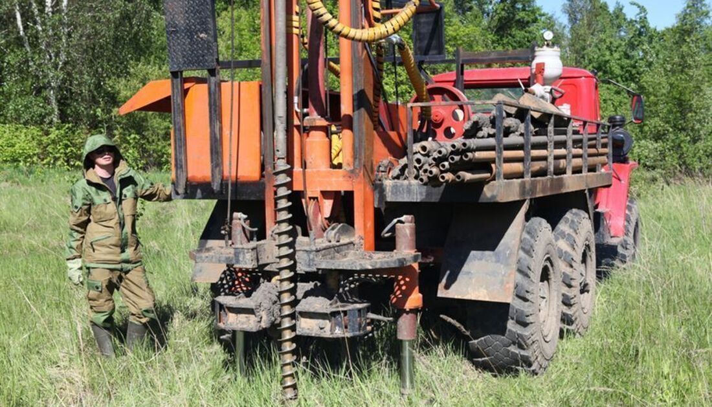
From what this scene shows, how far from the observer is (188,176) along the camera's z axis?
5.21 meters

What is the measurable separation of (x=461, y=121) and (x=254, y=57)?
47.9ft

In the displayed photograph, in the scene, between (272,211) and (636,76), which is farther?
(636,76)

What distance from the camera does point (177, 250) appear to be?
32.1 feet

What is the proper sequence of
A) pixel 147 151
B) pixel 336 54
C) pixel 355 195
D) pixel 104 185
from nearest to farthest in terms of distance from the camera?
pixel 355 195 < pixel 104 185 < pixel 336 54 < pixel 147 151

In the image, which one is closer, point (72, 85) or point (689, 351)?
point (689, 351)

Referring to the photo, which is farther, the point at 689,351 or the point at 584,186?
the point at 584,186

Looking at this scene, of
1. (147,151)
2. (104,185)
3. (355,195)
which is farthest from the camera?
(147,151)

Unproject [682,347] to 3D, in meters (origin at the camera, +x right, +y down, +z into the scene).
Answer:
(2.09, 0.92, 5.34)

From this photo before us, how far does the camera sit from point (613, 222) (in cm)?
881

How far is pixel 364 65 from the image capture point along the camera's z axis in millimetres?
4969

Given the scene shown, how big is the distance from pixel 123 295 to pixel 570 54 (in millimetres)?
50135

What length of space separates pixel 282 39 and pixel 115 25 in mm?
27313

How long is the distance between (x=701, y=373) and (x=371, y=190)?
220 cm

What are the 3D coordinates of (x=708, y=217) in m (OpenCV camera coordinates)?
(4.86, 0.20, 11.50)

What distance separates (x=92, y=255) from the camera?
5844mm

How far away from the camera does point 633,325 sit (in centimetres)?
596

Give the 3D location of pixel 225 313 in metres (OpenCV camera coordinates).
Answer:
(-0.73, 0.62, 4.67)

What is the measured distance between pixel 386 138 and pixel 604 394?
2079mm

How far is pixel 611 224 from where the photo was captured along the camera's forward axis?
880 cm

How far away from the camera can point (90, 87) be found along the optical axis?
98.0 ft

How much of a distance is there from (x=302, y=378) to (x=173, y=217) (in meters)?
8.56

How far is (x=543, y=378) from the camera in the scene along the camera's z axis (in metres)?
5.29
